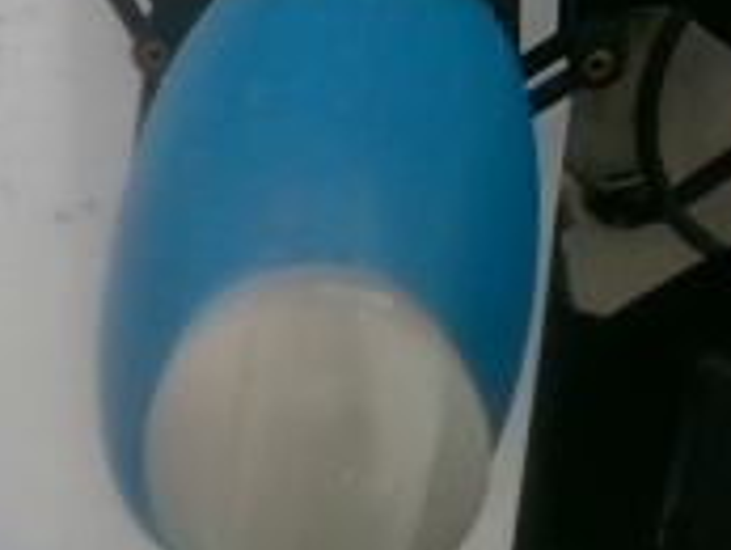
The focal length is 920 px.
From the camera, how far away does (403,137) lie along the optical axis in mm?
118

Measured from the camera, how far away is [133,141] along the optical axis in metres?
0.319

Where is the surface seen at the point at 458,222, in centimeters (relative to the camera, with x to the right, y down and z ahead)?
(1.1, -0.6, 11.7)

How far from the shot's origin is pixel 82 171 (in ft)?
1.042

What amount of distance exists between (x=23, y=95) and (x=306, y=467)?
255 millimetres

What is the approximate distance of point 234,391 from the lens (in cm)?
9.7

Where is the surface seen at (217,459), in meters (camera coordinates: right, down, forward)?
(-0.016, 0.020, 0.098)

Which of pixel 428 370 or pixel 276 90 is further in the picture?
pixel 276 90

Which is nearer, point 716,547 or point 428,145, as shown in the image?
point 716,547

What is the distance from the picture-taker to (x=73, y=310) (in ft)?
1.069

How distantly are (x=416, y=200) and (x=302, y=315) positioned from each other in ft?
0.080

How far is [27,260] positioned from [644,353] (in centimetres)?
36.7

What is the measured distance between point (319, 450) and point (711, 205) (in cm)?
103.6

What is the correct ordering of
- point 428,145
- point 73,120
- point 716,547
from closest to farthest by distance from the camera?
point 716,547, point 428,145, point 73,120

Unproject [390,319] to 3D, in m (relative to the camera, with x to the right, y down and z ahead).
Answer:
(0.002, 0.005, 0.099)

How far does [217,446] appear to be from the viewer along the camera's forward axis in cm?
9.8

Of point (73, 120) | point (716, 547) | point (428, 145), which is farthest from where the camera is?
point (73, 120)

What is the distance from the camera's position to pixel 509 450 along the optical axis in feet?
1.194

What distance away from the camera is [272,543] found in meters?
0.095

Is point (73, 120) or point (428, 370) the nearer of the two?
point (428, 370)

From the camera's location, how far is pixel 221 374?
0.097 meters

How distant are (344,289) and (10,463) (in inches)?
10.93

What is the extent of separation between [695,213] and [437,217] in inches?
39.56
